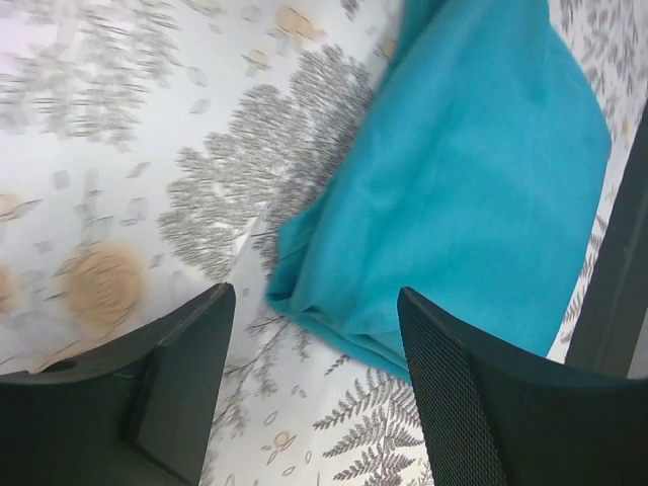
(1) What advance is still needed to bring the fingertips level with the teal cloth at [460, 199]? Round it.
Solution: Approximately 0.07 m.
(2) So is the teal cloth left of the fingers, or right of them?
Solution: Right.
